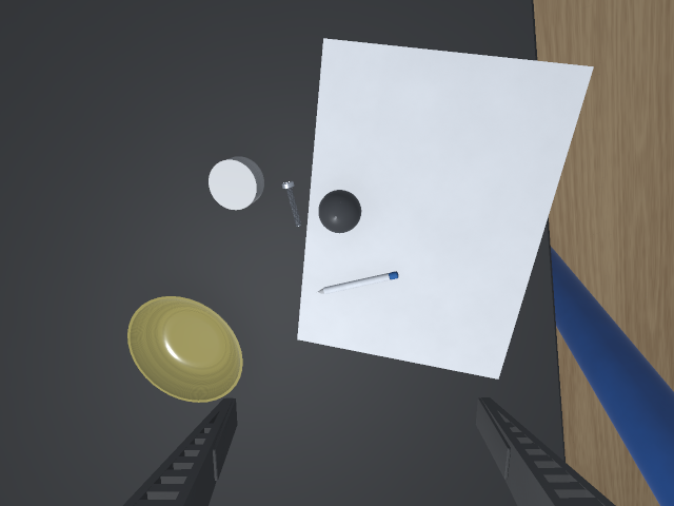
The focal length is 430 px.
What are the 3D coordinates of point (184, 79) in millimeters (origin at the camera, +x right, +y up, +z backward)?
(-142, 161, -398)

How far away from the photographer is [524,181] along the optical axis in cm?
37.6

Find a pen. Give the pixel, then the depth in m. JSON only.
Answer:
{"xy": [359, 283], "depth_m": 0.431}

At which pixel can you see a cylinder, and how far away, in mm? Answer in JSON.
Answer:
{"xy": [236, 182], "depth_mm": 402}

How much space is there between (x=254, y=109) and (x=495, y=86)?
212mm

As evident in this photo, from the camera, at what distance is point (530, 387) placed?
447mm

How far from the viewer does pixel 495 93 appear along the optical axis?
1.167ft

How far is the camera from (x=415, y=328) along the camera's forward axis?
0.445 metres

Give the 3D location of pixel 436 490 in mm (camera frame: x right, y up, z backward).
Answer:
(120, -287, -518)

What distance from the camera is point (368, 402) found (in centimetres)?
49.0

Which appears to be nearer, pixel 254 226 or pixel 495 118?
pixel 495 118

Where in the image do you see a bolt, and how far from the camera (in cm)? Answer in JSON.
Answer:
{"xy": [292, 201], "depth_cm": 41.3}

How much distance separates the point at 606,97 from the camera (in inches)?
38.38

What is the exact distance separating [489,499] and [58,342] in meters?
0.564

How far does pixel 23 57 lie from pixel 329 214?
34.1cm

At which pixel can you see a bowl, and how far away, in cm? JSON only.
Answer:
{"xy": [184, 349], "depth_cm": 50.6}

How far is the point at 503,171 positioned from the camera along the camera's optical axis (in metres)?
0.376

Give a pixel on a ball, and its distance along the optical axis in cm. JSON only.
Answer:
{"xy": [339, 211], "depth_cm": 37.5}

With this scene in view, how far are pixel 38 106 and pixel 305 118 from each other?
0.279 meters

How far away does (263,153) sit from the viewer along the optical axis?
1.344 feet

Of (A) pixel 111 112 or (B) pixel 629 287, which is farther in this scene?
(B) pixel 629 287

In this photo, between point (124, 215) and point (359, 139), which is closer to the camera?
point (359, 139)
